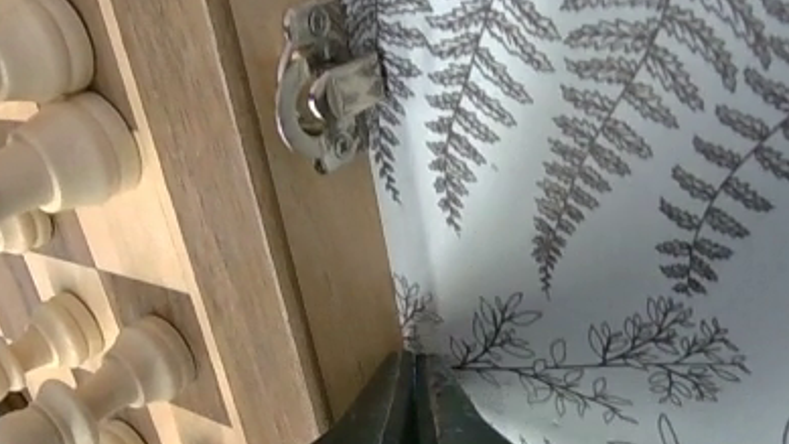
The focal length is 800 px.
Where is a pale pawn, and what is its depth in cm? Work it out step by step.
Position in the image: (149, 365)
Edge pixels: (53, 380), (97, 443)
Size in pixels = √((97 - 53)² + (443 - 380)²) = 77 px
Real size ≈ 1.5 cm
Distance from the camera = focal length × real size / size in pixels = 800 × 1.5 / 77 = 15.6 cm
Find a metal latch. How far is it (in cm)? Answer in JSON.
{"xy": [327, 86], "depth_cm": 11.9}
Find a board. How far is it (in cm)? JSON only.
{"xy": [234, 244], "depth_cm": 12.6}
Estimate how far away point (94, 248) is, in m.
0.156
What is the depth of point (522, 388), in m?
0.140
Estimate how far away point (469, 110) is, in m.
0.120
